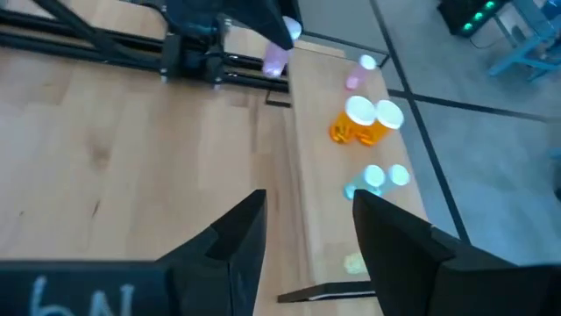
Q: Would turning the camera to the right make the pink bottle at pixel (366, 62) drift toward the edge of the frame? Answer in JSON.
A: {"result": "no"}
Q: If the pink bottle at pixel (366, 62) were dragged vertically to the bottom of the photo, would the bottom-left quarter contain it? Answer in JSON.
A: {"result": "no"}
